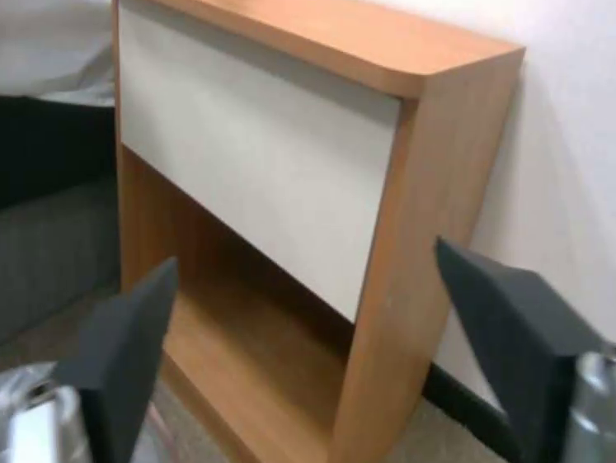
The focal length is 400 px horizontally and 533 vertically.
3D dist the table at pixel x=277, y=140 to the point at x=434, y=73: 13.7 centimeters
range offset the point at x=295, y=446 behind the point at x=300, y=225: 14.3 centimeters
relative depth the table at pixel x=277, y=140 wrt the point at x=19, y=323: -25.1 centimeters
